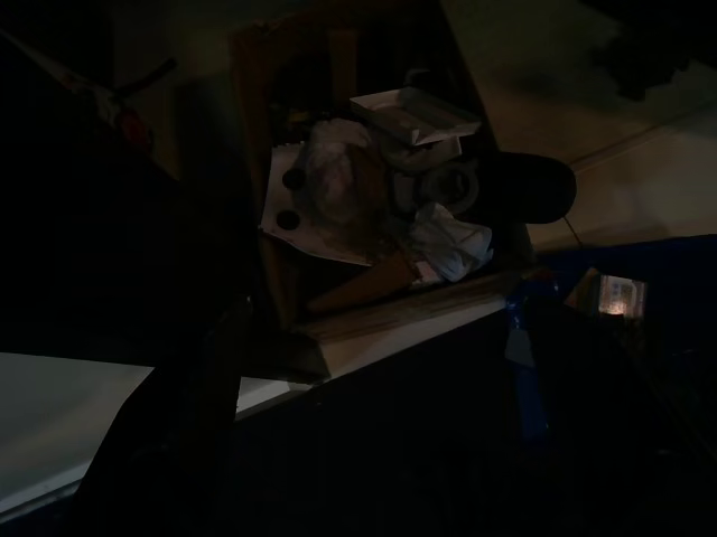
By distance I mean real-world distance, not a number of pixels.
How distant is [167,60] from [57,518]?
0.82 meters

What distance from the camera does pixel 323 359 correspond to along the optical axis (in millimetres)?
692

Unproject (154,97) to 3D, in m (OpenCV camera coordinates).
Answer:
(-0.392, -0.331, 0.863)

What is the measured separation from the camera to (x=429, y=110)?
627mm

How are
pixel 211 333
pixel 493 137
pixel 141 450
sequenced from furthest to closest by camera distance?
pixel 493 137, pixel 211 333, pixel 141 450

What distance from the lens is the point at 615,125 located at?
72.0 centimetres

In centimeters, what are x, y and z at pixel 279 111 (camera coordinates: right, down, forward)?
(-12.8, -25.3, 71.8)

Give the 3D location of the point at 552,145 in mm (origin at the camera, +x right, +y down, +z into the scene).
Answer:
(309, -202, 729)

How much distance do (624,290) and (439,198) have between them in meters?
0.30

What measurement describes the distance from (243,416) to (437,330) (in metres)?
0.32

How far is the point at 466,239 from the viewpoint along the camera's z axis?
20.67 inches

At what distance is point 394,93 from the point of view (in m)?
0.69

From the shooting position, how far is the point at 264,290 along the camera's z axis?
54.9 centimetres

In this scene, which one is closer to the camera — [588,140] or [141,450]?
[141,450]

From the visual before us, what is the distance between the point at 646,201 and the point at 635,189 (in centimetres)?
2.5

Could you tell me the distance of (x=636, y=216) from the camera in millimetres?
676

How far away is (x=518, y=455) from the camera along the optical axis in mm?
616

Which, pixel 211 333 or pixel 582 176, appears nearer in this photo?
pixel 211 333

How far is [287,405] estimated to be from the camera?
0.69 meters

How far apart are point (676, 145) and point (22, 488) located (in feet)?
3.49

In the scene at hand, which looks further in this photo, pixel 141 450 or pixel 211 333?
pixel 211 333

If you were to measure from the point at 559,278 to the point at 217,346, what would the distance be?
645 mm

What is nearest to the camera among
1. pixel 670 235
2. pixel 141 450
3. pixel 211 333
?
pixel 141 450
